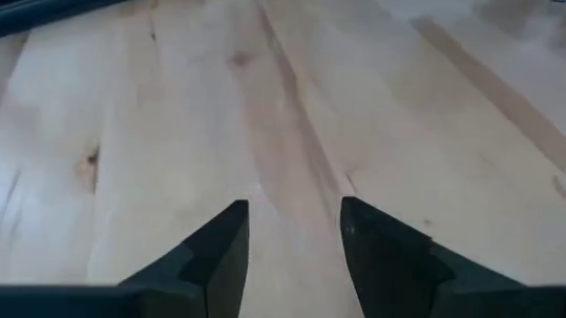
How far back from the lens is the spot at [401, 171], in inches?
6.4 in.
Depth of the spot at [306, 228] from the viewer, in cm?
15.2 cm.
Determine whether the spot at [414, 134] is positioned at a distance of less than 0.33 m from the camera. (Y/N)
Y.
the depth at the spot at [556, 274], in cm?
12.7 cm.
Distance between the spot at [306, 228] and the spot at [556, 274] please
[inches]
3.6 in.
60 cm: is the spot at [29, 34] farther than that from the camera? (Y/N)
N.
